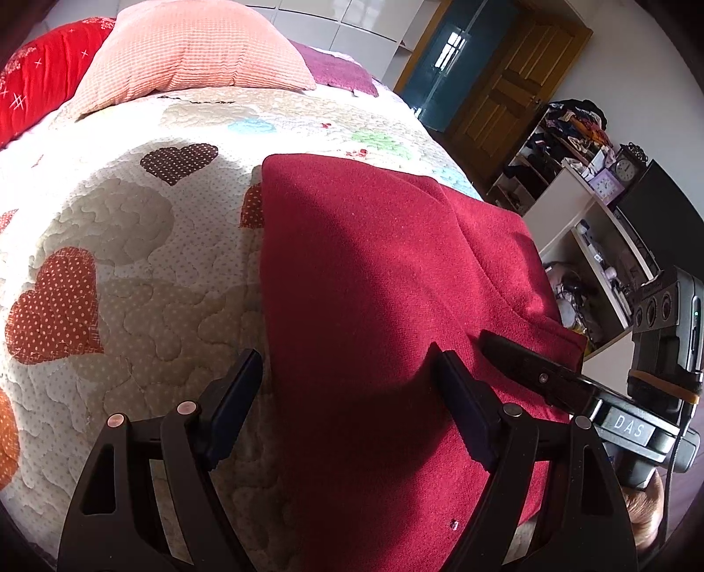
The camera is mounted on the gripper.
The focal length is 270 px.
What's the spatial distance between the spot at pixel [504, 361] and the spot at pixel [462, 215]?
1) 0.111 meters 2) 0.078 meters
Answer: 1) 0.111 meters
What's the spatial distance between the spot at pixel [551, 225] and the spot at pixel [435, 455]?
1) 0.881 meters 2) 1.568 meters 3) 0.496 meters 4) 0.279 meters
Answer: 2) 1.568 meters
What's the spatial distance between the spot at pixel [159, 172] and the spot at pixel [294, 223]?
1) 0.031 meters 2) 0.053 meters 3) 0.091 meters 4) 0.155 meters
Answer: 4) 0.155 meters
